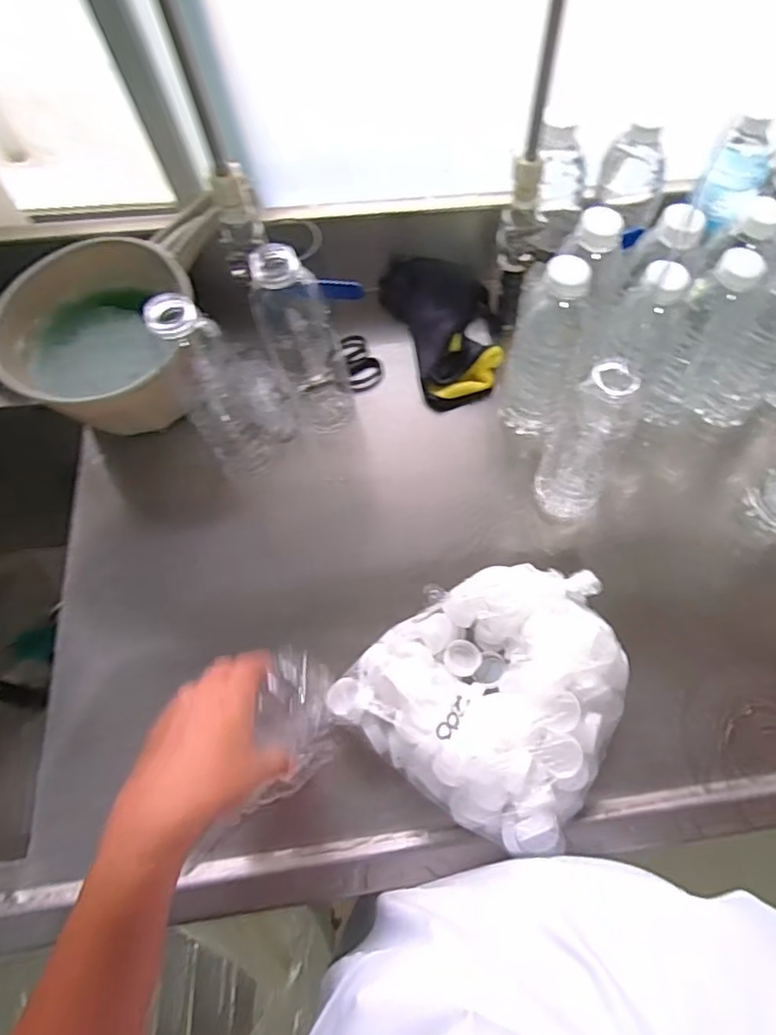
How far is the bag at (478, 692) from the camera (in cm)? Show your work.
Edge pixels: (351, 666), (563, 850)
Physical size: about 23.2 cm
Apparent size = sqrt((563 - 351)^2 + (850 - 666)^2) = 281 px
Focal length: about 600 px
Depth = focal length * physical size / apparent size = 600 * 23.2 / 281 = 49.5 cm
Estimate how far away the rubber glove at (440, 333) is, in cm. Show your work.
Edge pixels: (405, 256), (472, 402)
Physical size: about 17.5 cm
Apparent size = sqrt((472 - 405)^2 + (402 - 256)^2) = 161 px
Depth = focal length * physical size / apparent size = 600 * 17.5 / 161 = 65.2 cm
